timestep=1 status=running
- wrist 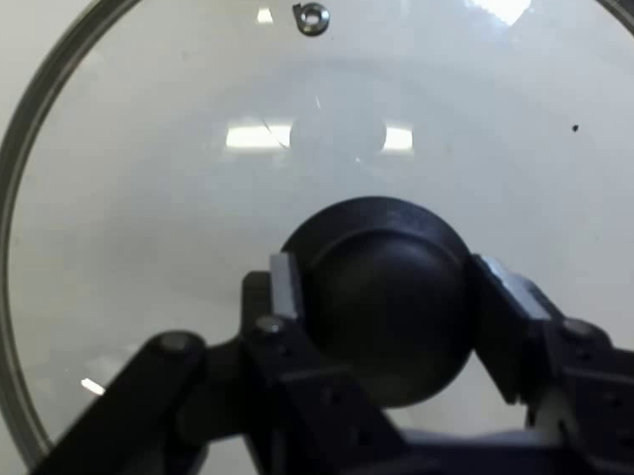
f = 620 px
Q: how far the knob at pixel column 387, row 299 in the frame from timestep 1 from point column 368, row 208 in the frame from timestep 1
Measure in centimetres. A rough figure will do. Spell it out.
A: three centimetres
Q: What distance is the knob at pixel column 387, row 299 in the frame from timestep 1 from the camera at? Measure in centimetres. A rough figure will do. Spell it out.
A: sixteen centimetres
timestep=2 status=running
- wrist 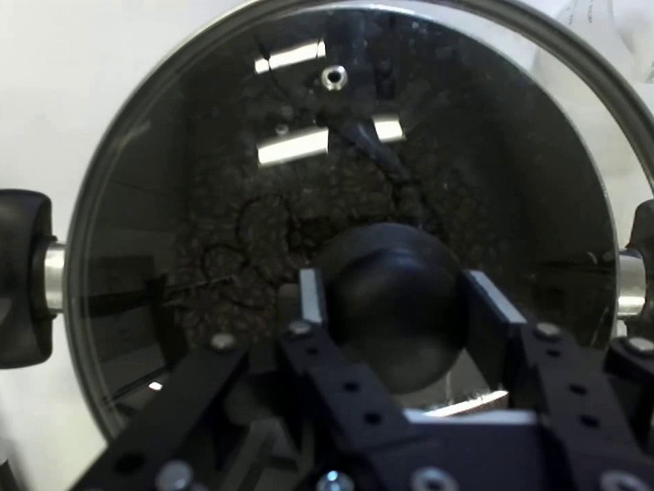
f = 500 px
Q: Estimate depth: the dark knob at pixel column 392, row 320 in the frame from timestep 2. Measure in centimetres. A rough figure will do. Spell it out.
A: sixteen centimetres
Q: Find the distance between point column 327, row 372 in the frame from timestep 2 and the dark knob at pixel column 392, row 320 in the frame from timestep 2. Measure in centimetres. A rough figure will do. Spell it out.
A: six centimetres
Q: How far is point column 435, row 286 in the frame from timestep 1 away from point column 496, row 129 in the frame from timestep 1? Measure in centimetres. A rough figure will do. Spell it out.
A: seventeen centimetres
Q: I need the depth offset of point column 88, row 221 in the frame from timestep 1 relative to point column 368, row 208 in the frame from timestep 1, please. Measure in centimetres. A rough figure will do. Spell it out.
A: twelve centimetres
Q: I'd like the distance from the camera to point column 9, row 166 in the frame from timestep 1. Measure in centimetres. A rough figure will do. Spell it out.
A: twenty centimetres
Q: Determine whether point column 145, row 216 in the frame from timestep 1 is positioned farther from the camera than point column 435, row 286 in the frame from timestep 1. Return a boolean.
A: true
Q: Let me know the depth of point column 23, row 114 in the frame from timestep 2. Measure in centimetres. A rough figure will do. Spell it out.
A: thirty-one centimetres
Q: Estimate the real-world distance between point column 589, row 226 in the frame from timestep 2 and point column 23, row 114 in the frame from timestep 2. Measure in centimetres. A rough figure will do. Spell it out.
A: thirty-three centimetres
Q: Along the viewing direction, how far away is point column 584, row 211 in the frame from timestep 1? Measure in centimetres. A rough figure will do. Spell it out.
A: thirty-two centimetres
